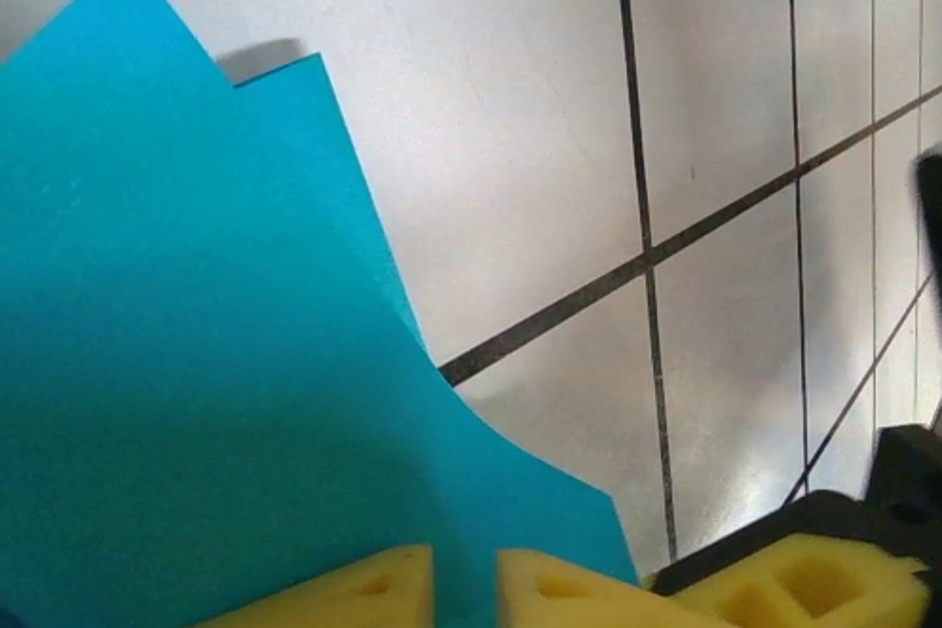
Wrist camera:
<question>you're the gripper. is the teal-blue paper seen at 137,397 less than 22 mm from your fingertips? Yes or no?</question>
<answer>No.</answer>
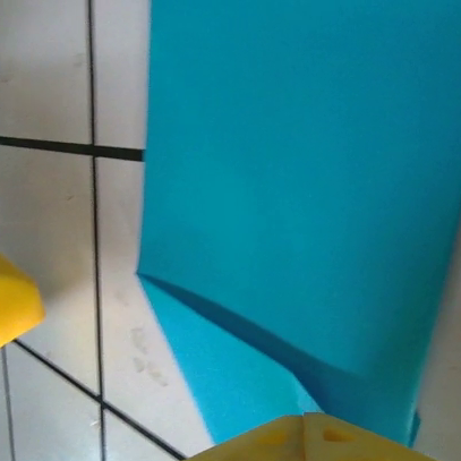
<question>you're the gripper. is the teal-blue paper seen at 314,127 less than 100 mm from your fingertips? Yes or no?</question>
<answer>Yes.</answer>
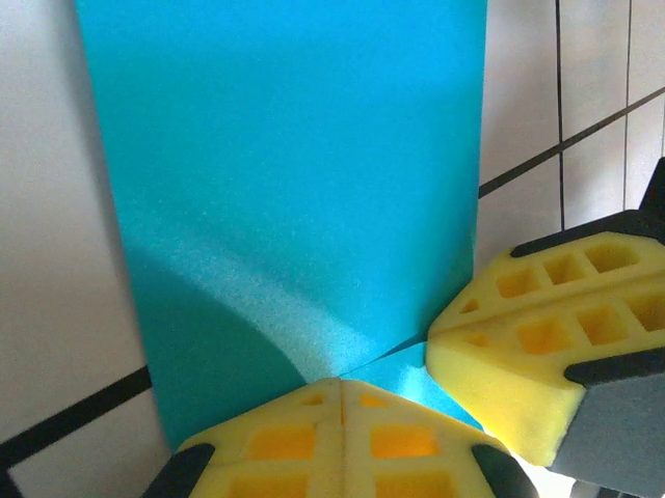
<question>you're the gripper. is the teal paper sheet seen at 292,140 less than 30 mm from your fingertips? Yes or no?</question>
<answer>No.</answer>
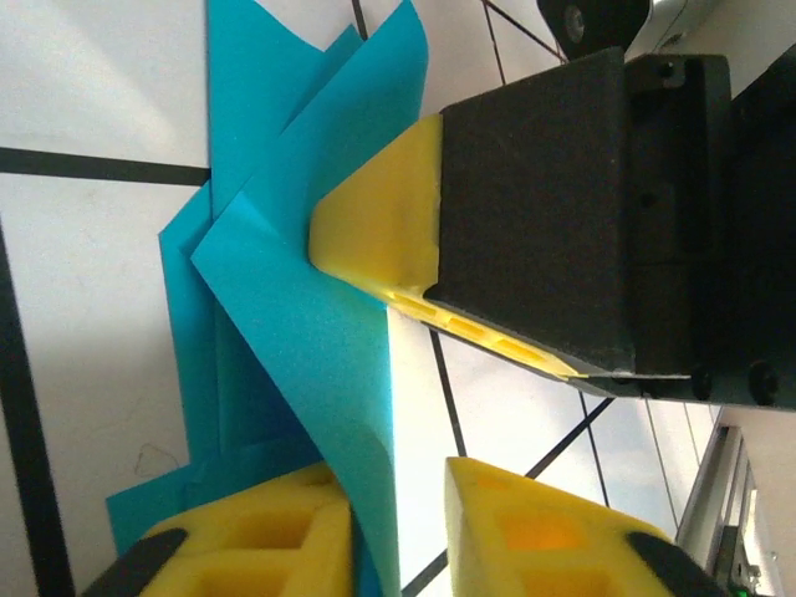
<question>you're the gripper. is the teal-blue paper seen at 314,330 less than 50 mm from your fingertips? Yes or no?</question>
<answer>Yes.</answer>
